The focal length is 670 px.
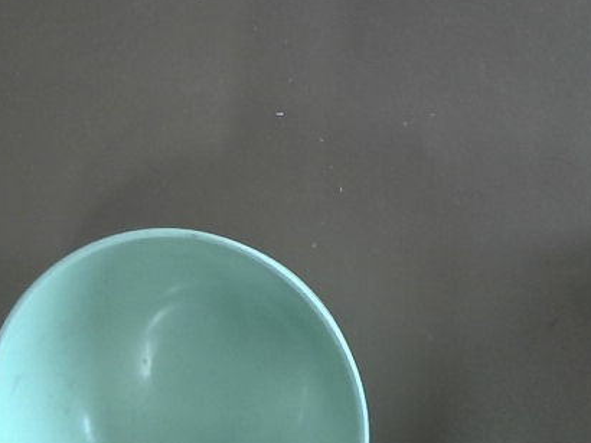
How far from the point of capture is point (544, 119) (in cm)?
25.4

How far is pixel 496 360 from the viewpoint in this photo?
26.5cm

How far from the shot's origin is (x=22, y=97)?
295 millimetres

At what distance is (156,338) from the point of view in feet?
0.92

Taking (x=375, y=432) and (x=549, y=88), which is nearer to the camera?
(x=549, y=88)

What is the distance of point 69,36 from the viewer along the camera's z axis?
0.949ft

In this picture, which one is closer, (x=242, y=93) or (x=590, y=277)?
(x=590, y=277)

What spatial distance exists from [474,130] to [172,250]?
0.13 meters

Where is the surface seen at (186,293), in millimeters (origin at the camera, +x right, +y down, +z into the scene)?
(-43, 29, 274)

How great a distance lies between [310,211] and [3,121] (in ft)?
0.46

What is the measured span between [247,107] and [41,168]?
9.4cm

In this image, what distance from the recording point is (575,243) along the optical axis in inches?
10.07

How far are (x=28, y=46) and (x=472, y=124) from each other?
191mm

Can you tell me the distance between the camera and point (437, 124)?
26.3 centimetres

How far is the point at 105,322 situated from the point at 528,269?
0.17 m

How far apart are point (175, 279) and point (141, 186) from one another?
0.152 ft

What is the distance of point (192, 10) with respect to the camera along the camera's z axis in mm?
278

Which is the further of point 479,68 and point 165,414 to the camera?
point 165,414

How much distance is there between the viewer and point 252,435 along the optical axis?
279mm

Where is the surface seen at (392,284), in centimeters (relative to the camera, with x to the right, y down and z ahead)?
(4.0, 2.6, 27.1)

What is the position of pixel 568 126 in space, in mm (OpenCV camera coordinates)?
(107, -37, 253)
